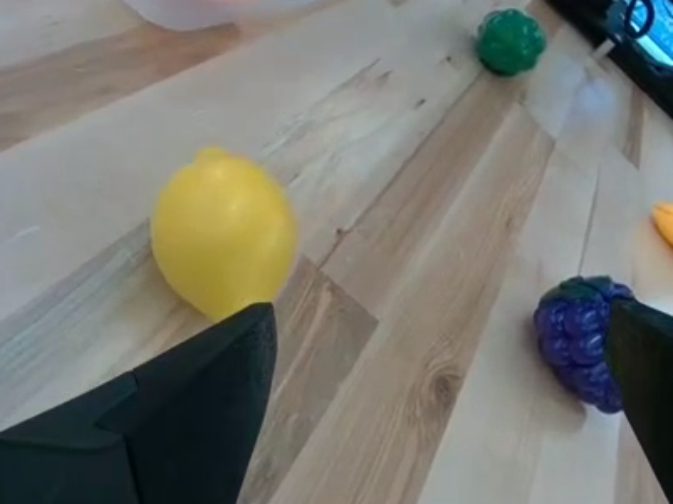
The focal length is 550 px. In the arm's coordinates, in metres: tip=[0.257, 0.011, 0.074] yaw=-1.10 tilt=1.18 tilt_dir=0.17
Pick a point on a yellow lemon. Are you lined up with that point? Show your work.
Yellow lemon: at (222, 222)
Where the gripper would land, going straight down: (254, 450)
Gap right in the picture ≈ -0.035 m
Gap up in the picture ≈ 0.045 m
Picture right, in the arm's axes = (cos(yaw), sin(yaw)) = (cos(-1.10), sin(-1.10)) = (0.454, -0.891)
Picture up, in the arm's axes = (-sin(yaw), cos(yaw)) = (0.891, 0.454)
Move = gap right × picture right + gap up × picture up = -0.035 × (0.454, -0.891) + 0.045 × (0.891, 0.454) = (0.024, 0.052) m
Goal = tip + move = (0.257, 0.011) + (0.024, 0.052) = (0.281, 0.063) m
Distance to move = √(0.024² + 0.052²) = 0.057 m
Lined up (within 0.02 m)? 0.057 ≥ 0.02, so no
